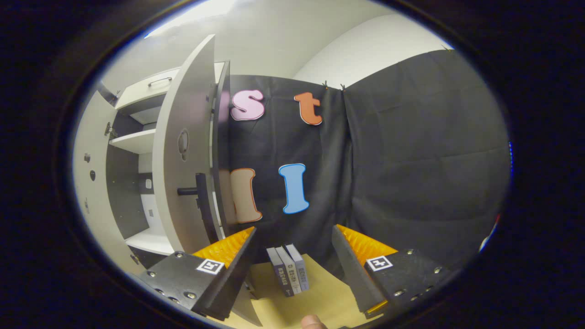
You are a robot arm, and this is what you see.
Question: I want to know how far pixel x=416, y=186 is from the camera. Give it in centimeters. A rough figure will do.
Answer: 51 cm.

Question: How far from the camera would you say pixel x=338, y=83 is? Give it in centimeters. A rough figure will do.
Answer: 109 cm.

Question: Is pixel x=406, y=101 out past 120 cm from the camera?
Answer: Nope.

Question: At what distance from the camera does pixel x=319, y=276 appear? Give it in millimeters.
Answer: 565 mm.

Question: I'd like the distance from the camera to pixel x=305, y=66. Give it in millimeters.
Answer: 1620 mm.

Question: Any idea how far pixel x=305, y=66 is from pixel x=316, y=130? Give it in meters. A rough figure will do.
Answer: 1.54 m.

